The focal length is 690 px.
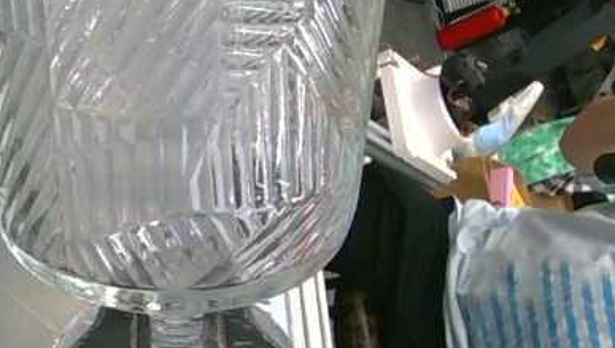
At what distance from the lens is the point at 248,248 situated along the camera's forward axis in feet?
0.330

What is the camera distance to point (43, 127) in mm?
88

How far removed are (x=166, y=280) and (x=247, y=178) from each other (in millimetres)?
19

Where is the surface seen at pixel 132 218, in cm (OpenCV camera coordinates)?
(-2.4, 0.6, 9.3)

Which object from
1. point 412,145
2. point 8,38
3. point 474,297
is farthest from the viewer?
point 474,297

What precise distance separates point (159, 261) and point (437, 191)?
3.458 feet

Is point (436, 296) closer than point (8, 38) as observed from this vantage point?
No

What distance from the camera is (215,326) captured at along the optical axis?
10.0cm

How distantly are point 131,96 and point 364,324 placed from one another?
101.3cm

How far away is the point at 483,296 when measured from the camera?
1.010 meters

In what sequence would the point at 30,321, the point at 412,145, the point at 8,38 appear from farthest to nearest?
the point at 412,145, the point at 30,321, the point at 8,38

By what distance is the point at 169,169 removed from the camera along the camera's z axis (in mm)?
91

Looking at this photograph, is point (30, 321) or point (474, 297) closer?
point (30, 321)

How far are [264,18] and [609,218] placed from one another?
100.0 cm

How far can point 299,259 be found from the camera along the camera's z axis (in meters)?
0.108

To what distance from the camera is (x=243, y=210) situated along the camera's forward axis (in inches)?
3.82

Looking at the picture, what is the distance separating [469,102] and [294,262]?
86.0 cm

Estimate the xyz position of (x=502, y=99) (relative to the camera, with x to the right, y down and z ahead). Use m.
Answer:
(0.239, -0.093, 0.920)

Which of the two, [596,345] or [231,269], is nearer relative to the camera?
[231,269]

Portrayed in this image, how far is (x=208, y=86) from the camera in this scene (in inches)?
3.42

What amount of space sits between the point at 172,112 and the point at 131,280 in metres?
0.027

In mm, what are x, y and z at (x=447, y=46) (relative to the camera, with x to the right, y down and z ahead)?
(816, -767, 4372)

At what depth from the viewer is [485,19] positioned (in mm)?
4240
